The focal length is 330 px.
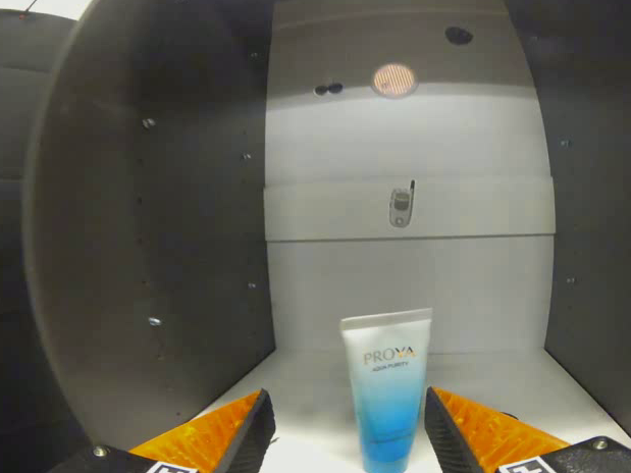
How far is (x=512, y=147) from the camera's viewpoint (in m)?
0.302

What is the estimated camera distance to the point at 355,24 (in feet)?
1.161

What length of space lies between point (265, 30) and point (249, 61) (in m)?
0.090

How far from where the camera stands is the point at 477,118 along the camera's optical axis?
1.028ft

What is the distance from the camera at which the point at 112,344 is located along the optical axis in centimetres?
16.9

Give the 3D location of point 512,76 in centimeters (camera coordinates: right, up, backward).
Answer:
(22.1, 22.1, -30.0)

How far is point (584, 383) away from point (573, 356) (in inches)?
1.50

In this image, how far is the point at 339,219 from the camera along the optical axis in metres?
0.349

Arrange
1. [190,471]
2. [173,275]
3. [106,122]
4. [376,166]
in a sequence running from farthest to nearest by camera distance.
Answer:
[376,166], [173,275], [106,122], [190,471]

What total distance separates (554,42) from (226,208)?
0.375 m

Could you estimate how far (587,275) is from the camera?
219mm

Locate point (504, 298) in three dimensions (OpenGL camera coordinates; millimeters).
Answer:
(197, -73, -306)

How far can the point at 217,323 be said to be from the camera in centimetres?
28.0

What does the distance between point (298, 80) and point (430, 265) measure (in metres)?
0.296

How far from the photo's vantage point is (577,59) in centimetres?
17.9

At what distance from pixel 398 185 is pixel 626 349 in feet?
0.906

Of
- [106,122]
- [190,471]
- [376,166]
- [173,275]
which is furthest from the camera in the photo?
[376,166]

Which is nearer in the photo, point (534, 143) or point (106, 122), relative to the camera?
point (106, 122)

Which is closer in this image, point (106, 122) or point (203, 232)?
point (106, 122)

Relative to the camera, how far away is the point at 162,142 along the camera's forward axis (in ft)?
0.732

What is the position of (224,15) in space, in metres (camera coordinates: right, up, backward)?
(-0.107, 0.272, -0.275)

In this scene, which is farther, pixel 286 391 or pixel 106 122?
pixel 286 391

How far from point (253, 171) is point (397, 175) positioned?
154mm
